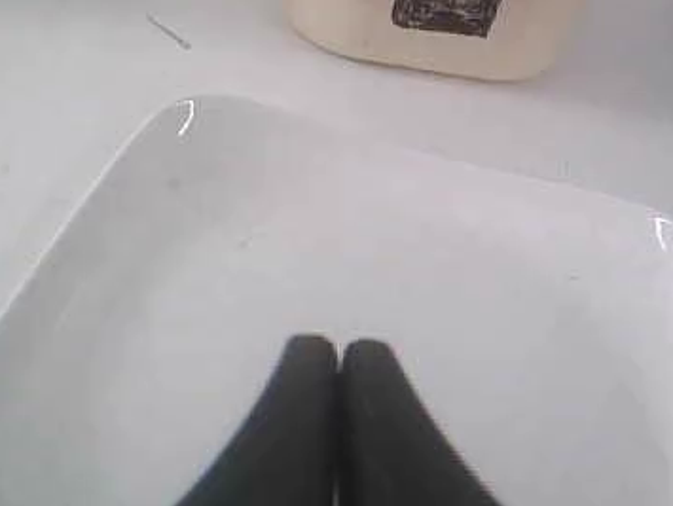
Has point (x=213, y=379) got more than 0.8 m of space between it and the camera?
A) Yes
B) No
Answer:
B
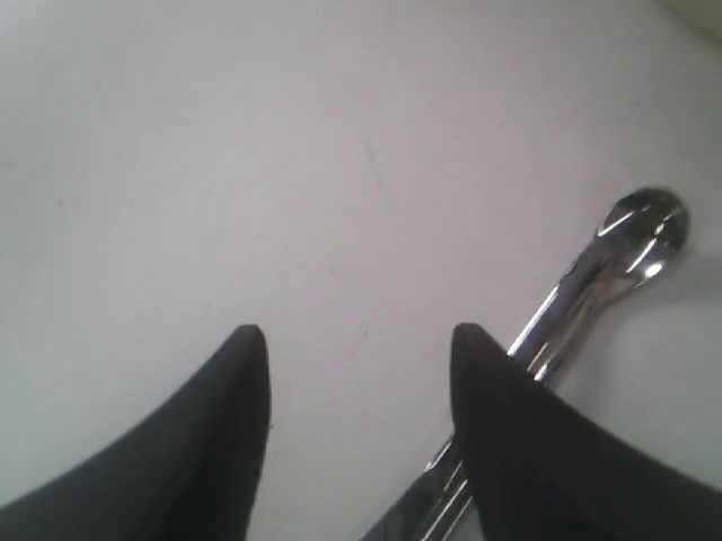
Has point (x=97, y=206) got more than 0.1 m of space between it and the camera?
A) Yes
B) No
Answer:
A
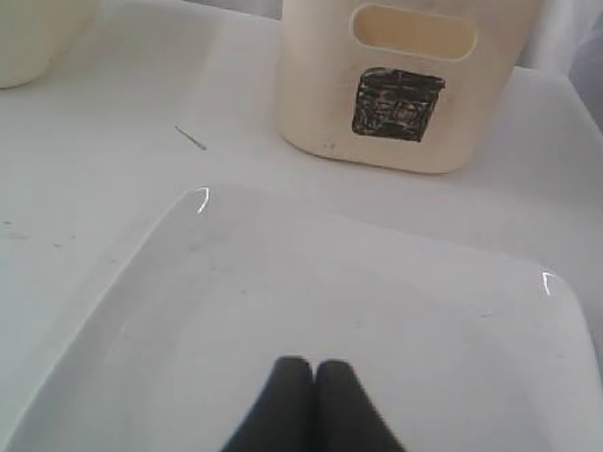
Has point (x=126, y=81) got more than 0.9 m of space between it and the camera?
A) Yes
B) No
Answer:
B
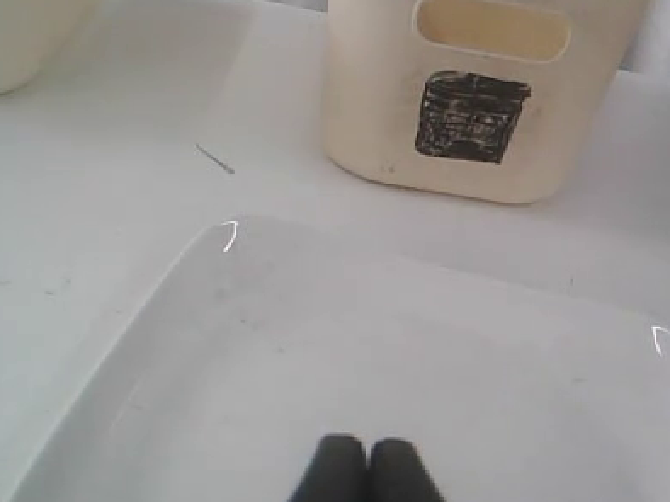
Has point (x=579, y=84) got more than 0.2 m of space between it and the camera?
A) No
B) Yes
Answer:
B
